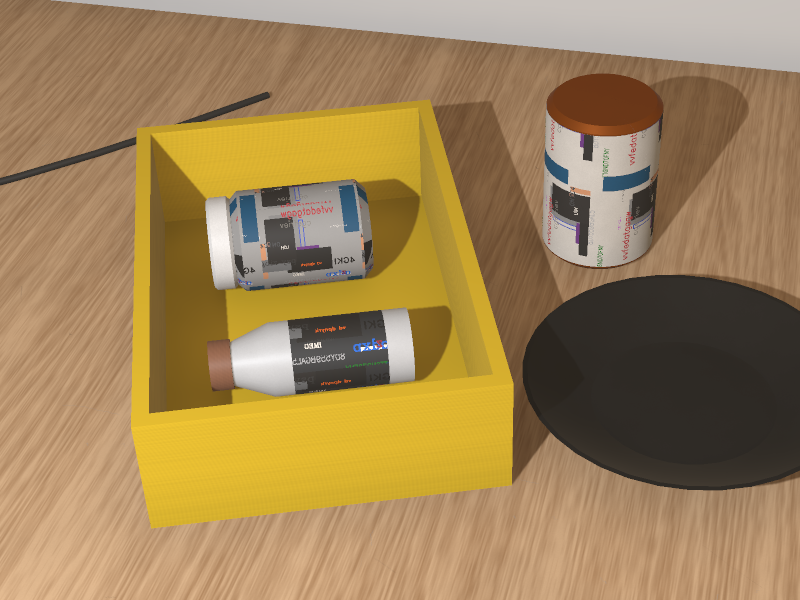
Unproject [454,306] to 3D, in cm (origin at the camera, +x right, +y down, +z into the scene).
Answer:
(3.4, 0.4, 91.7)

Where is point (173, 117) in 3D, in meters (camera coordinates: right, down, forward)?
(-0.177, -0.143, 1.147)

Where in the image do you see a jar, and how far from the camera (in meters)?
(290, 235), 0.921 meters

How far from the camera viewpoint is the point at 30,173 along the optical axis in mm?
1083

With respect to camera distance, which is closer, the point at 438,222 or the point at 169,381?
the point at 169,381

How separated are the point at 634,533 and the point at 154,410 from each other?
0.267 meters

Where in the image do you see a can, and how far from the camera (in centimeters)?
(601,170), 92.0 centimeters

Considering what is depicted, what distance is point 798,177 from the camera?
3.446 ft

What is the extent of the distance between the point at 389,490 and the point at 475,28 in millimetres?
534

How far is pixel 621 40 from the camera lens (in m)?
1.193

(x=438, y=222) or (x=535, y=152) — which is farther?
(x=535, y=152)

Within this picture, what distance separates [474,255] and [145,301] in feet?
0.632

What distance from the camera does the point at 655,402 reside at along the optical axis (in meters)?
0.862

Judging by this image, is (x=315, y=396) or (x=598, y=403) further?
(x=598, y=403)

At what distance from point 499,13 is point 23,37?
40.9cm

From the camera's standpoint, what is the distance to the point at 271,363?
85.0 centimetres

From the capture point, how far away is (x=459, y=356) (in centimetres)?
90.3

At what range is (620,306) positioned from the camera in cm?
91.3

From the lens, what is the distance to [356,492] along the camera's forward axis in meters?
0.805
